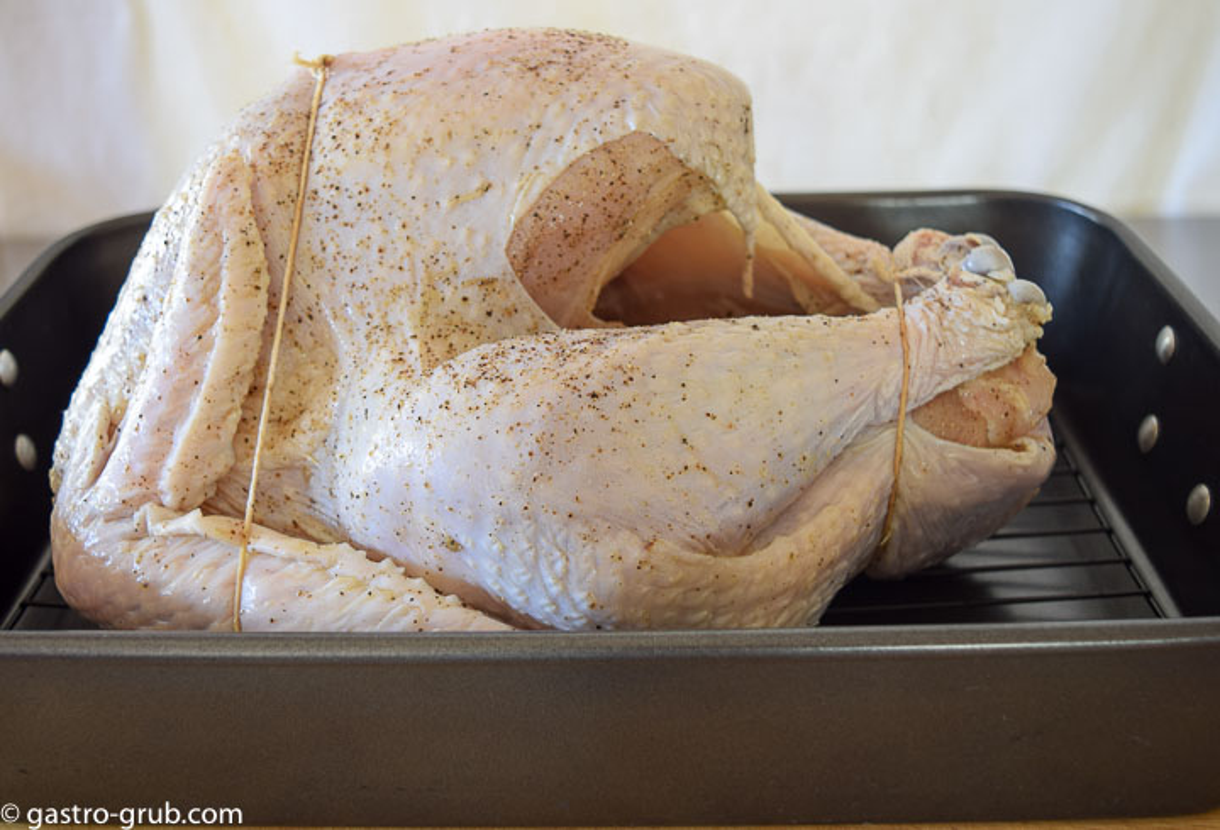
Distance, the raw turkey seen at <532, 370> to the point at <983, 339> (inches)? About 6.6 inches, straight-line.
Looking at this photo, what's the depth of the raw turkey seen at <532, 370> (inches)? That's 25.6 inches.
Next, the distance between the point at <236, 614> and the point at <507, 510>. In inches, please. approx 4.1 inches
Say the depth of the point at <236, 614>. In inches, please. Depth: 25.5 inches.
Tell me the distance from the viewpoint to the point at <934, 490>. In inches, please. I'd estimate 26.7 inches.
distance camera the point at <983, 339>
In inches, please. Roughly 26.7 inches.
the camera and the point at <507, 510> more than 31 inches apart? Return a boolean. false
